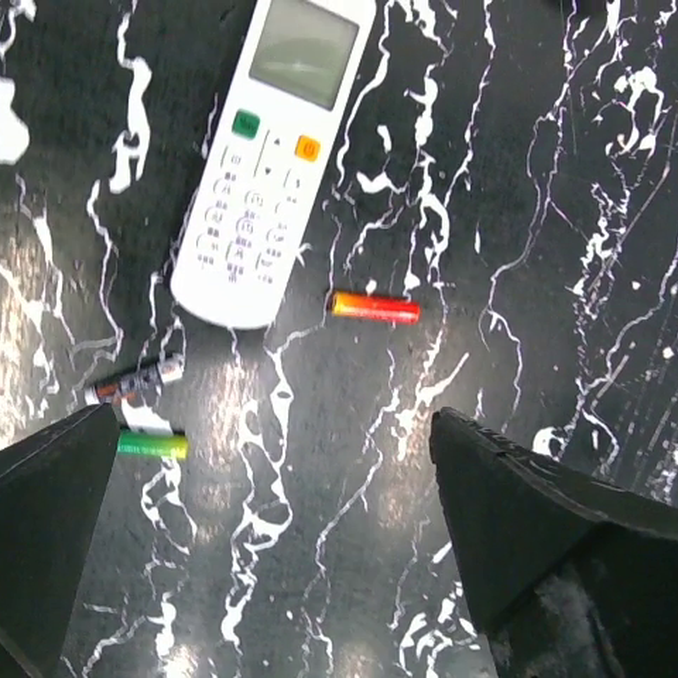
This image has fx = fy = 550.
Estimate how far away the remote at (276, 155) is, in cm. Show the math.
Real span ≈ 4.6 cm
Edges: (214, 136), (323, 171)
Apparent span = √((323 - 214)² + (171 - 136)²) = 114 px
Depth = focal length · real span / apparent span = 550 · 4.6 / 114 = 22.2 cm
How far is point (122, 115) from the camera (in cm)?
22.2
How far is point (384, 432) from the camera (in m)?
0.280
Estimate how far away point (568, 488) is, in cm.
8.8
